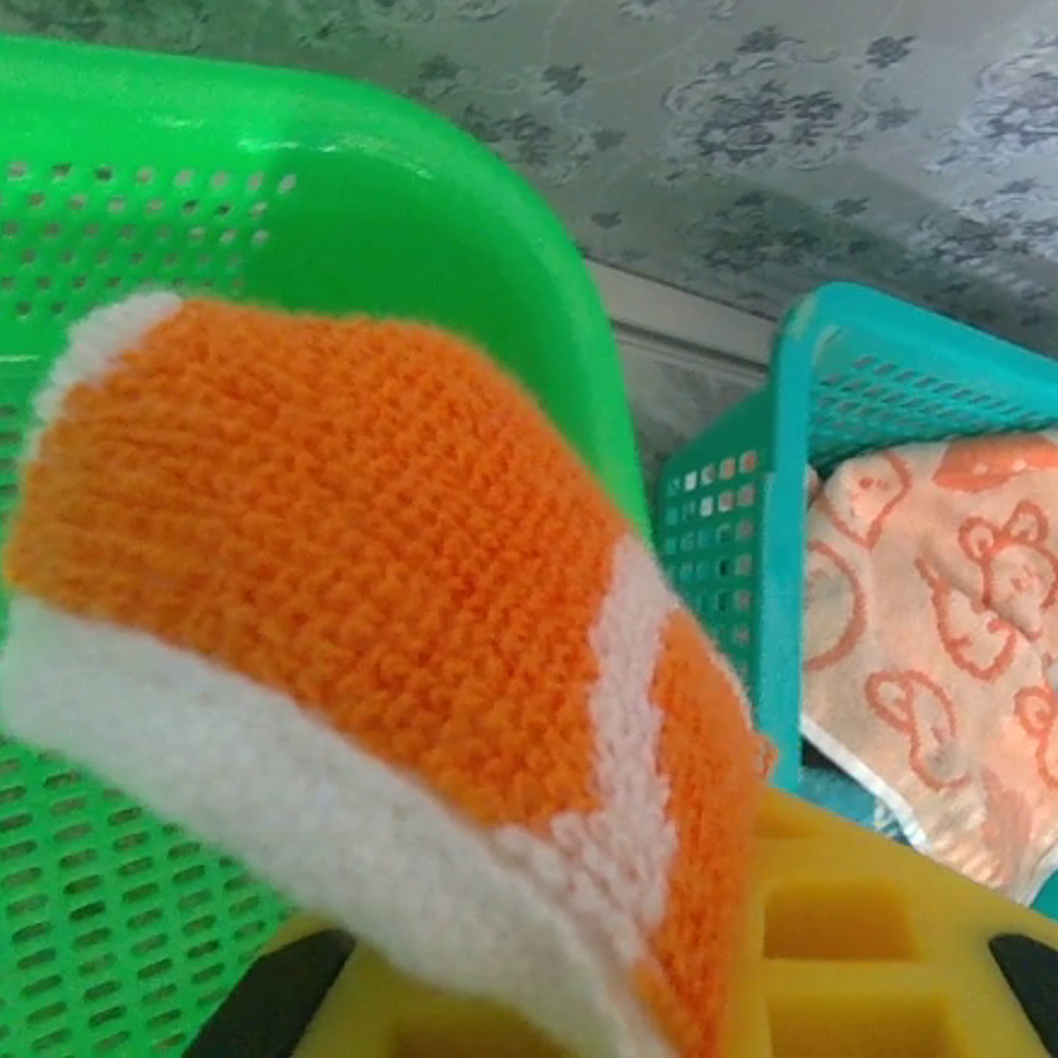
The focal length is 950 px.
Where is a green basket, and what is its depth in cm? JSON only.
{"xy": [51, 177], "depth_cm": 18.2}
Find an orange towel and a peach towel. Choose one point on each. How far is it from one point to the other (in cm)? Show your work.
Orange towel: pixel (336, 606), depth ≈ 4.9 cm
Peach towel: pixel (962, 557), depth ≈ 38.6 cm
Difference across the image ≈ 14.4 cm
Depth difference = 38.6 − 4.9 = 33.7 cm
Distance = √(difference across the image² + depth difference²) = √(14.4² + 33.7²) = 36.6 cm
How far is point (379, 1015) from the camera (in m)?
0.056
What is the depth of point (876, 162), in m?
0.298
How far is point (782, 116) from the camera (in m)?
0.274
